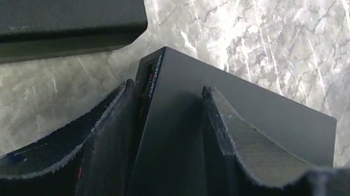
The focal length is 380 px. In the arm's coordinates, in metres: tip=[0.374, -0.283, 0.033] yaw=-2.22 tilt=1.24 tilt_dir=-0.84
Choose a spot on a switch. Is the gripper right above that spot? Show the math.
Switch: pixel (281, 123)
Going straight down, the gripper lands at: (167, 93)
Offset right in the image: about 0.054 m
Offset up in the image: about -0.009 m
Image right, in the arm's axes = (cos(yaw), sin(yaw)) = (cos(-2.22), sin(-2.22)) = (-0.605, -0.797)
Image up, in the arm's axes = (-sin(yaw), cos(yaw)) = (0.797, -0.605)
Move = offset right * image right + offset up * image up = 0.054 * (-0.605, -0.797) + (-0.009) * (0.797, -0.605) = (-0.040, -0.038) m
Goal = tip + move = (0.374, -0.283) + (-0.040, -0.038) = (0.334, -0.321) m
Length of the move = sqrt((-0.040)^2 + (-0.038)^2) = 0.055 m
Lined up (within 0.02 m)? 0.055 >= 0.02, so no
